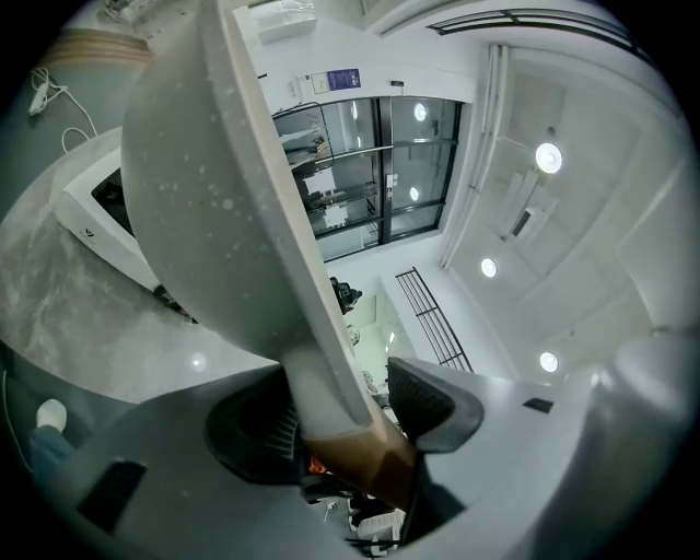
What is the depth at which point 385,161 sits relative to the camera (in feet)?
7.707

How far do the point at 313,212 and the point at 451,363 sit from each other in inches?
171.27

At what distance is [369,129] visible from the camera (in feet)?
6.372

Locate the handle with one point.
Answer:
(341, 421)

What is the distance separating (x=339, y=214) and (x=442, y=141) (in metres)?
2.419

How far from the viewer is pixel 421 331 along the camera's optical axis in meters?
3.697

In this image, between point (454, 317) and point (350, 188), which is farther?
point (454, 317)

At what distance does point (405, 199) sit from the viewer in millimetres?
3213

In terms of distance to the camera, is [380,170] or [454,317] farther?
[454,317]

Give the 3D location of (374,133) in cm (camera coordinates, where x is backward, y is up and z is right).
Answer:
(-200.6, 222.3, 41.3)

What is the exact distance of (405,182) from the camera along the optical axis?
2.867 m

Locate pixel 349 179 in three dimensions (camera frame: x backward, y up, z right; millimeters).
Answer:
(-2549, 1702, 35)

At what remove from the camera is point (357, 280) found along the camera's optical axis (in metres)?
4.520

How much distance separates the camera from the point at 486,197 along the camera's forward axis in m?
2.738

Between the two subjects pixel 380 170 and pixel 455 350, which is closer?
pixel 380 170

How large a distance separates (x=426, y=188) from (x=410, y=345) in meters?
3.575

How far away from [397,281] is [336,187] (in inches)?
117.66

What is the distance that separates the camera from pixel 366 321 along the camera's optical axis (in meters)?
6.518
